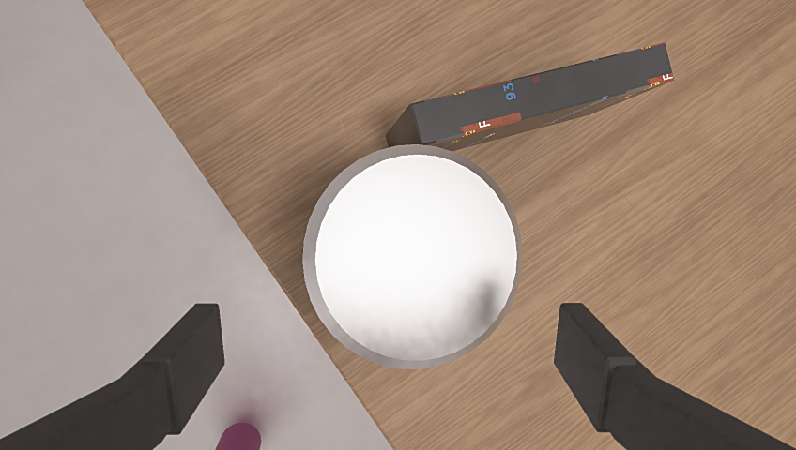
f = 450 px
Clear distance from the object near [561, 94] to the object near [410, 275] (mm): 8 mm
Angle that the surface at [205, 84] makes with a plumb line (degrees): 90°
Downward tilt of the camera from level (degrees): 79°
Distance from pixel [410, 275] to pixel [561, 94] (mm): 115 mm
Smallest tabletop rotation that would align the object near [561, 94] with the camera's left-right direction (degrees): 16°
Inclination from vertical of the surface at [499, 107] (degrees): 90°
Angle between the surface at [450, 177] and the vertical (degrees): 90°
